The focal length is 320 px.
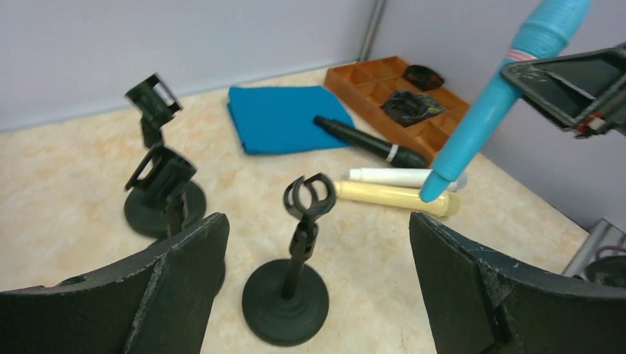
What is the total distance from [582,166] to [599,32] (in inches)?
10.22

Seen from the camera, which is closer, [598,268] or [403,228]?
[598,268]

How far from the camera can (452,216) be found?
0.583 meters

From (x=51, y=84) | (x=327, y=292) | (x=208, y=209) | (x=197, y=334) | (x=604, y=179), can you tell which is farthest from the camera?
(x=604, y=179)

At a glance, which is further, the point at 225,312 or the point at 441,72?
the point at 441,72

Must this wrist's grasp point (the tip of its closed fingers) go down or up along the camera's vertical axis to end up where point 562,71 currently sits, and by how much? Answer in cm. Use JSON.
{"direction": "up", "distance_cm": 11.3}

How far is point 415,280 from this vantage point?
0.477m

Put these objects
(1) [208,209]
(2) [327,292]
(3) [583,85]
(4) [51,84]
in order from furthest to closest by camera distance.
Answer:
(4) [51,84] > (1) [208,209] > (2) [327,292] > (3) [583,85]

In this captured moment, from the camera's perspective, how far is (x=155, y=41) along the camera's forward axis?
597 mm

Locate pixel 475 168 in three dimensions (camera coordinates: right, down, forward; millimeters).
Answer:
(345, -19, 698)

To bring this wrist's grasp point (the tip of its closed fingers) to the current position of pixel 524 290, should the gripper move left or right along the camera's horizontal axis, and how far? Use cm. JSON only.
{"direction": "right", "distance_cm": 4.5}

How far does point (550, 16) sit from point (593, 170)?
530 millimetres

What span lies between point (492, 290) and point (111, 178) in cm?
55.3

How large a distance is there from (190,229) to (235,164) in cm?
46.5

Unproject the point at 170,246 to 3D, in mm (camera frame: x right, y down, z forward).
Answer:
(-45, 21, 97)

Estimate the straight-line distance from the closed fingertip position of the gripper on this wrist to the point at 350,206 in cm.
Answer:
40.7

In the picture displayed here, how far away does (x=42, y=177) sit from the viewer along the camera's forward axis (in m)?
0.470

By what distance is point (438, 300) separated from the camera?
0.115 metres

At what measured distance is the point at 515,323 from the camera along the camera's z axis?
7.1 centimetres

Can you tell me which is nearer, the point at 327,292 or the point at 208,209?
the point at 327,292

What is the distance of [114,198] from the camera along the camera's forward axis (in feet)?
1.542

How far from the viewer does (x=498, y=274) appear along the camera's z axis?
0.080m

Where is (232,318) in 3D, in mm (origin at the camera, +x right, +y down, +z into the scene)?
(-105, 174, 389)

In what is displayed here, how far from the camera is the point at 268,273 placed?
420mm

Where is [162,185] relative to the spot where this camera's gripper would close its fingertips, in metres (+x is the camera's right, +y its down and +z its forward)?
(-0.127, -0.012, 0.109)

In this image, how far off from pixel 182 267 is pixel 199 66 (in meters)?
0.680

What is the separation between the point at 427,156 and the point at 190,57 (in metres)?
0.526
